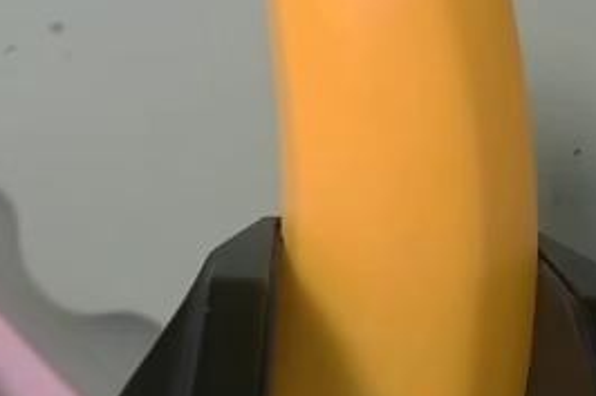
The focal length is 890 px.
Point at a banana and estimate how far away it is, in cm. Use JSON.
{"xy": [408, 171], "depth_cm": 10.2}
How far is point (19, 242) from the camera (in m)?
0.211
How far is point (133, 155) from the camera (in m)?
0.203
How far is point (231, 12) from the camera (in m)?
0.196
